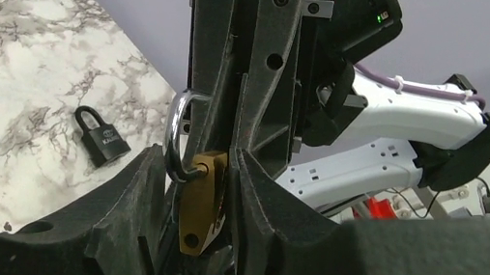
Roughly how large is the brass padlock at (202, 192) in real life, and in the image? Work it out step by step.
Actual size ≈ 3.7 cm
Edge pixels: (199, 255), (204, 152)
Size in the image = √((204 - 199)² + (255 - 152)²) = 103 px
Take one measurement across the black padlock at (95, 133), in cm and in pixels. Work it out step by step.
Actual size ≈ 4.4 cm
Edge pixels: (83, 140), (112, 125)
Size in the image = √((112 - 83)² + (140 - 125)²) = 33 px
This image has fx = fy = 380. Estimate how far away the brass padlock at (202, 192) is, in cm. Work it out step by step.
Depth = focal length · actual size / size in the image = 380 · 3.7 / 103 = 13.7 cm
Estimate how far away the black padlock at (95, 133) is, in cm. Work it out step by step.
Depth = focal length · actual size / size in the image = 380 · 4.4 / 33 = 50.7 cm
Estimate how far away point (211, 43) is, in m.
0.191
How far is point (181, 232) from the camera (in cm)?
13.8
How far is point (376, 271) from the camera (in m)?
0.031
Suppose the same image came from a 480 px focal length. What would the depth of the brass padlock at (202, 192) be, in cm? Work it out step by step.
Depth = focal length · actual size / size in the image = 480 · 3.7 / 103 = 17.2 cm
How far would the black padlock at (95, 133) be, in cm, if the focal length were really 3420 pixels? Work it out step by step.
Depth = focal length · actual size / size in the image = 3420 · 4.4 / 33 = 456.0 cm
